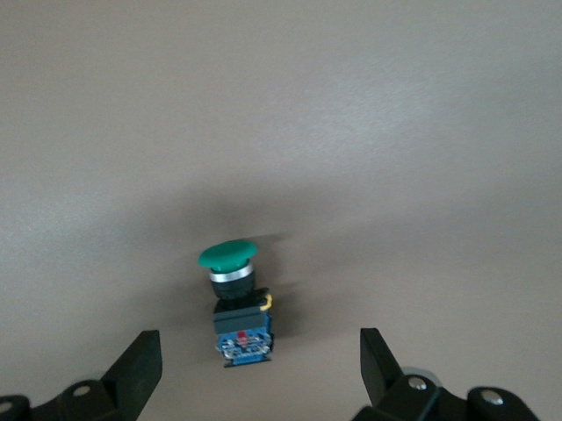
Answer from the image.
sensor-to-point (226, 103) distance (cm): 23.2
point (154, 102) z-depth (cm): 23.3
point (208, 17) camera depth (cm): 22.5
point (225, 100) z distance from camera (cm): 23.2
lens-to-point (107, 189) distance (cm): 24.2
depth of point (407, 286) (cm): 24.5
